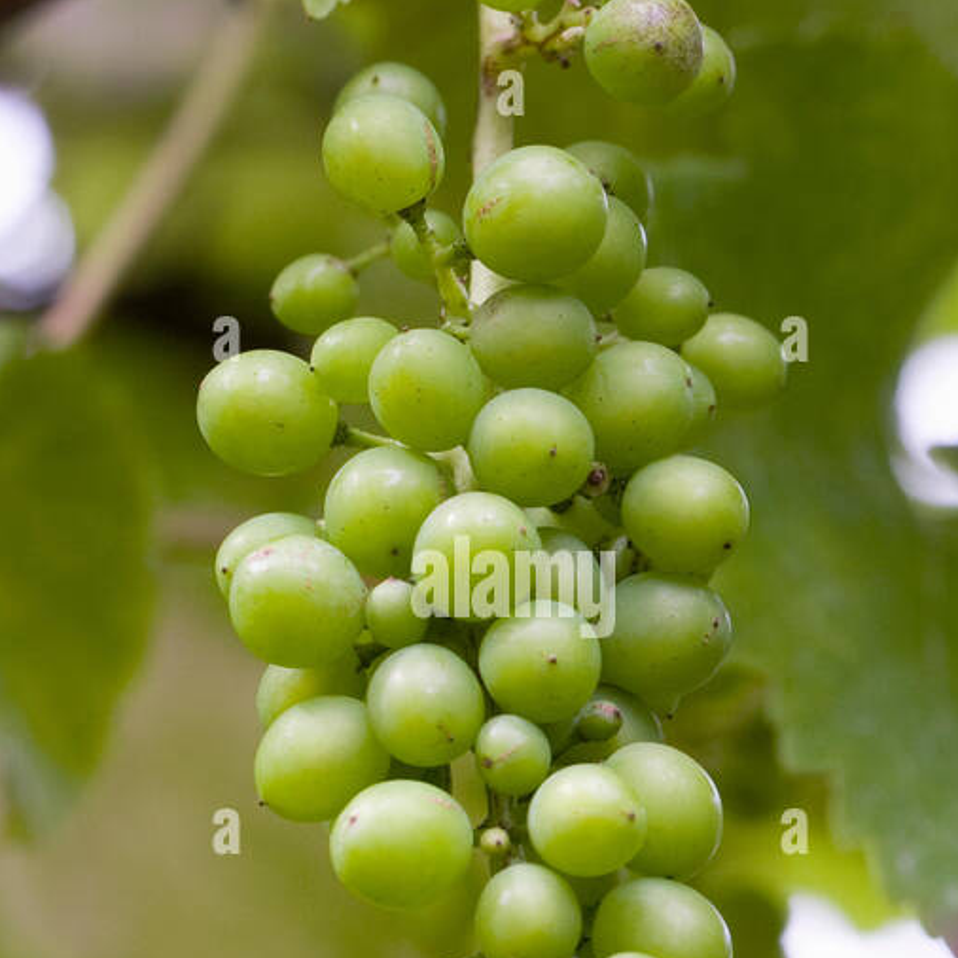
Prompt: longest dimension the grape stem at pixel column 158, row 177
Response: 5.3 cm

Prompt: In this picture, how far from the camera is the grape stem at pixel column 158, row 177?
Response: 48.6 cm

